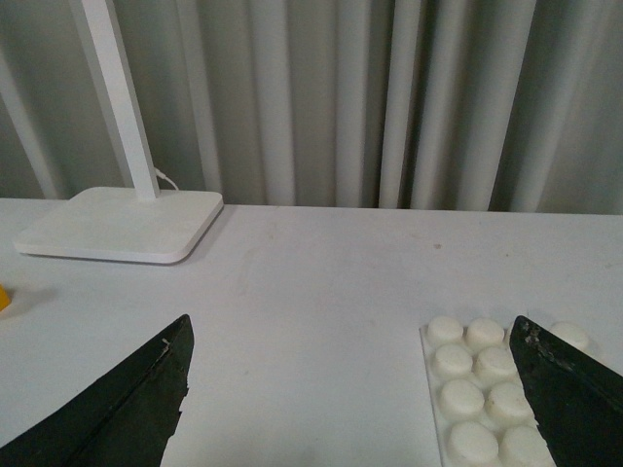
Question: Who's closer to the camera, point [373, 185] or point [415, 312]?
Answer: Point [415, 312].

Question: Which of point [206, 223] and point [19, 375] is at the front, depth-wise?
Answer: Point [19, 375].

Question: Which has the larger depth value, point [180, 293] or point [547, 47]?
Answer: Point [547, 47].

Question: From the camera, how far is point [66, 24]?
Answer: About 0.499 metres.

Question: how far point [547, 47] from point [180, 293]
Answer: About 0.487 metres.

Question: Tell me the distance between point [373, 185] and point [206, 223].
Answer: About 0.242 metres.

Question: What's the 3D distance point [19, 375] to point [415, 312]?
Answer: About 0.324 metres.

